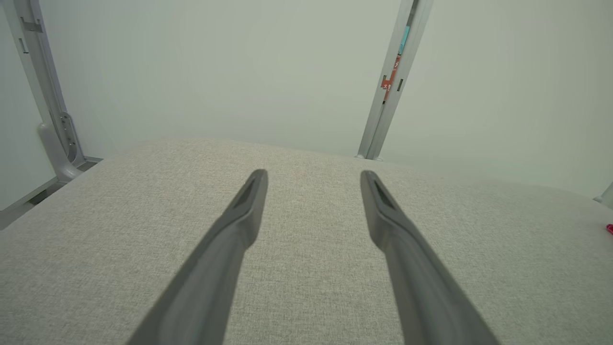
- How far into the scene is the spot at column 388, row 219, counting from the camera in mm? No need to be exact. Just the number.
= 79
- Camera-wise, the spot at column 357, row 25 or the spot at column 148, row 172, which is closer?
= spot at column 148, row 172
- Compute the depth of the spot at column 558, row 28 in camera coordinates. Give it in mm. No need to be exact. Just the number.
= 599
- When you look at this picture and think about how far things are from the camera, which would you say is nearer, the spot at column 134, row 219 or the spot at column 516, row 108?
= spot at column 134, row 219
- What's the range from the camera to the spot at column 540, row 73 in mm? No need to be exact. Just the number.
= 660
